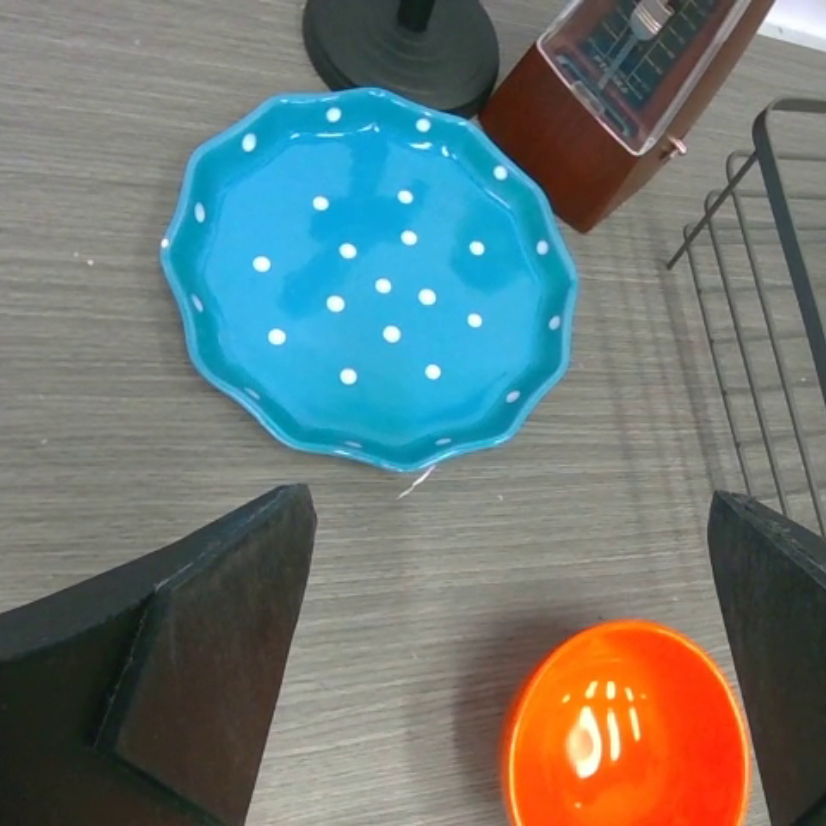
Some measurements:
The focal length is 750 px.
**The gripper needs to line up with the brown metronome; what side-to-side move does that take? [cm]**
right: 4.4

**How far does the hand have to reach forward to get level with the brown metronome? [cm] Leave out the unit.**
28.0

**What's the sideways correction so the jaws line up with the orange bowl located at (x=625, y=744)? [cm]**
right: 4.9

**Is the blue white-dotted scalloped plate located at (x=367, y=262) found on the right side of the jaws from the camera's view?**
Nope

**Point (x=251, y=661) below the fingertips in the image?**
Yep

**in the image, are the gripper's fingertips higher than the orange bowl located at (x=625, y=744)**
Yep

